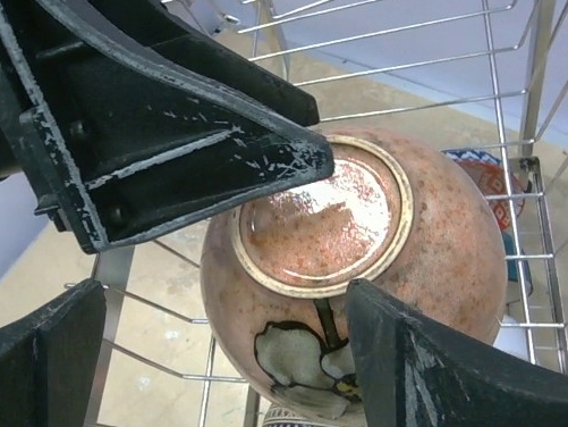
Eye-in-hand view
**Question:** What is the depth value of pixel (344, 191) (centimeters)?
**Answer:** Looks like 17.7 centimeters.

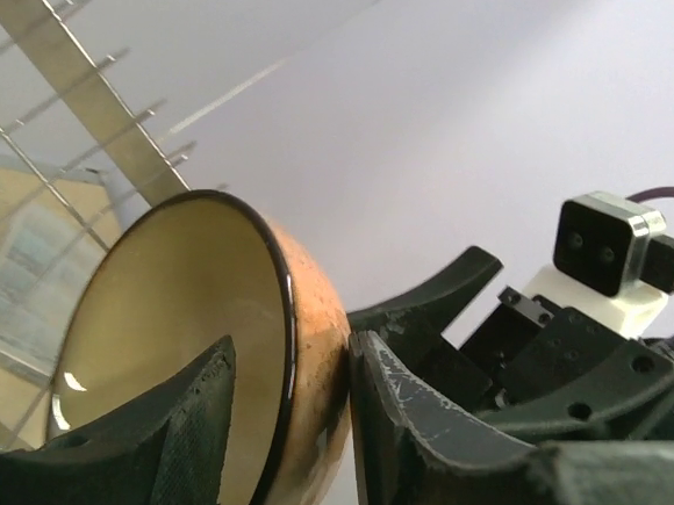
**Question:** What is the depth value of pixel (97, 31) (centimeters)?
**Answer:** Looks like 55.7 centimeters.

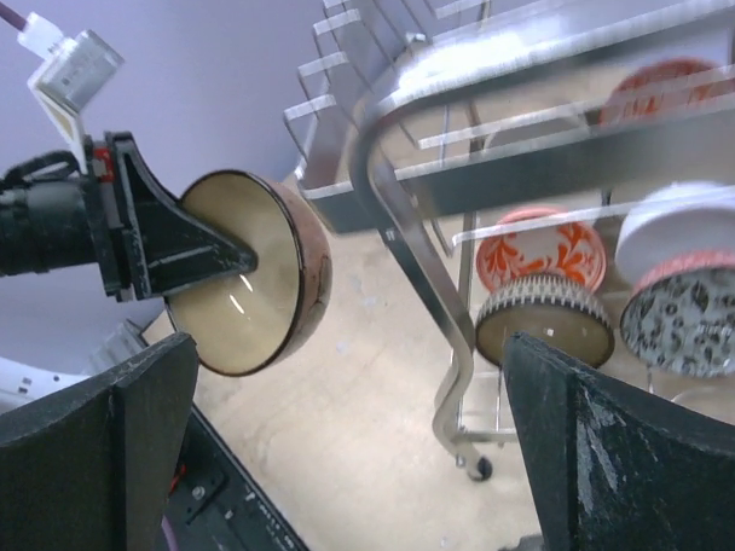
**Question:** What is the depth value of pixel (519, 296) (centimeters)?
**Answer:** Looks like 41.4 centimeters.

